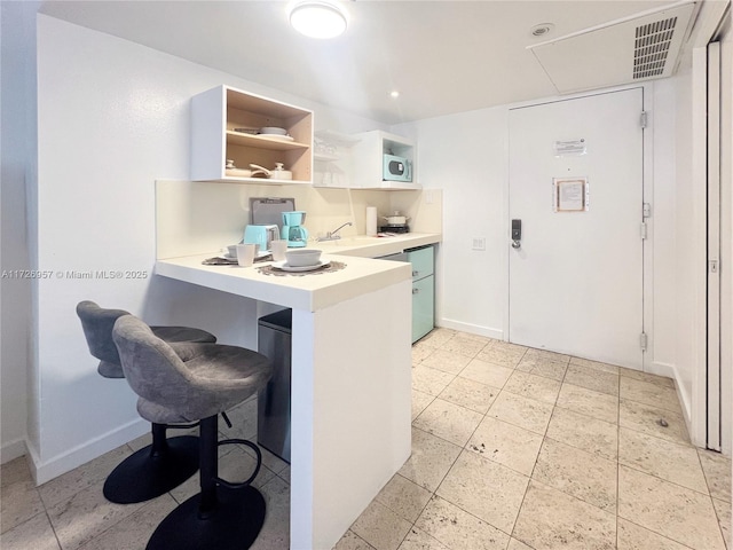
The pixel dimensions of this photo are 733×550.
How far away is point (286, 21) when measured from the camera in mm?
1674

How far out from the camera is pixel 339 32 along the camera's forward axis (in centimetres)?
162

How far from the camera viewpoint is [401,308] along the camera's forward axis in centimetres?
162

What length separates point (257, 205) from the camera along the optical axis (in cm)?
243

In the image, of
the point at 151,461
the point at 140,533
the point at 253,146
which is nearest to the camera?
the point at 140,533

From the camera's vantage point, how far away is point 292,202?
2.69 m

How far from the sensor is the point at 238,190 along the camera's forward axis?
7.76 ft

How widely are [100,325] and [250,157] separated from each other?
1.45m

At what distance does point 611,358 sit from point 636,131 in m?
1.71

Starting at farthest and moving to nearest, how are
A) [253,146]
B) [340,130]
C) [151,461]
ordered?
1. [340,130]
2. [253,146]
3. [151,461]

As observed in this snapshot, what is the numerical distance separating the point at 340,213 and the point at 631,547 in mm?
2743

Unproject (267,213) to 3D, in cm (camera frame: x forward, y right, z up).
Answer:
(249, -70, 43)

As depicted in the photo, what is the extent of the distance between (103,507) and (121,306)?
919 millimetres

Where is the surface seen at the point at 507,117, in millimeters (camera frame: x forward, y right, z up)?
(3049, 1229, 1368)

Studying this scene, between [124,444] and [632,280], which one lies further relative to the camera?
[632,280]

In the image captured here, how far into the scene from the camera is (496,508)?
145 cm

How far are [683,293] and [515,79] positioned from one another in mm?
1784

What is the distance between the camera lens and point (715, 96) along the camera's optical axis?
169cm

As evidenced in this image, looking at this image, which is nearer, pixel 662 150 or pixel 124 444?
pixel 124 444

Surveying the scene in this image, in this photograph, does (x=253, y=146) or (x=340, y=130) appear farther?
(x=340, y=130)

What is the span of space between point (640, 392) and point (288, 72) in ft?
10.3

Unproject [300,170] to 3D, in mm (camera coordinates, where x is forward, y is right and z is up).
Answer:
(2445, -459, 730)

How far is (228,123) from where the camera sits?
2.24 metres
